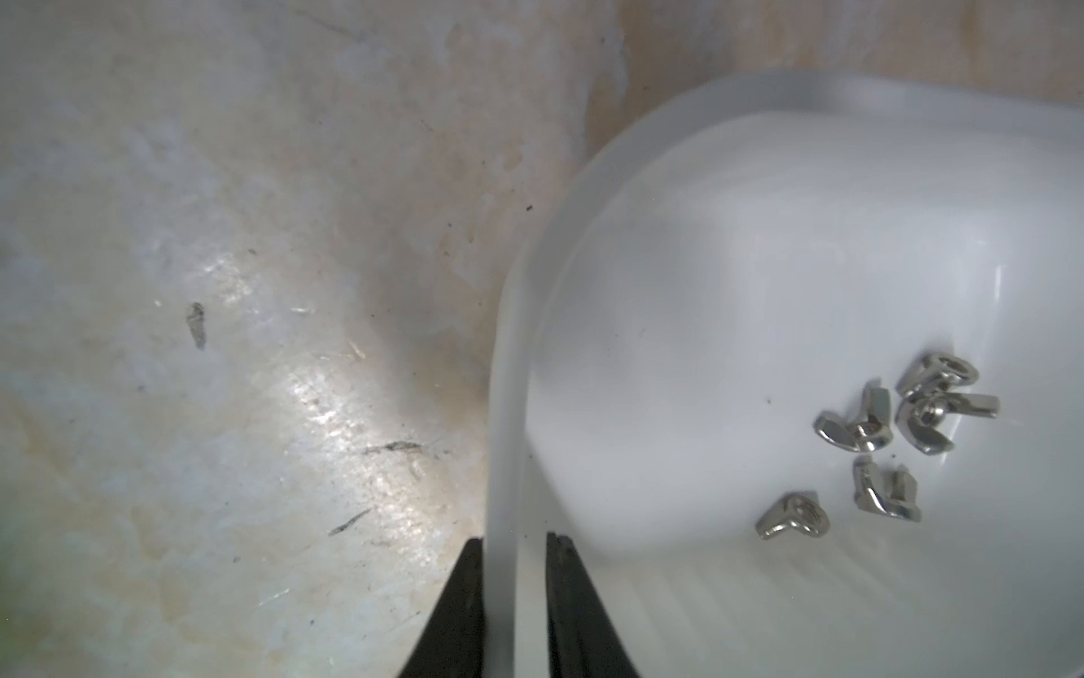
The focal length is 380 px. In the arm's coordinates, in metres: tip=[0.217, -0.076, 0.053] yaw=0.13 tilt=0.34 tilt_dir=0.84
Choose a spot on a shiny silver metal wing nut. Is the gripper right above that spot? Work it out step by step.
Shiny silver metal wing nut: pixel (796, 514)
Where the gripper would land: (499, 465)
Gap right in the image ≈ 0.130 m
Gap up in the image ≈ -0.038 m
Image right, in the arm's axes = (cos(yaw), sin(yaw)) = (cos(0.13), sin(0.13)) = (0.992, 0.130)
Image up, in the arm's axes = (-sin(yaw), cos(yaw)) = (-0.130, 0.992)
Move = gap right × image right + gap up × image up = 0.130 × (0.992, 0.130) + (-0.038) × (-0.130, 0.992) = (0.134, -0.021) m
New position = tip + move = (0.217, -0.076) + (0.134, -0.021) = (0.351, -0.097) m
Distance to move = √(0.134² + (-0.021)²) = 0.136 m
Lined up (within 0.02 m)? 0.136 ≥ 0.02, so no
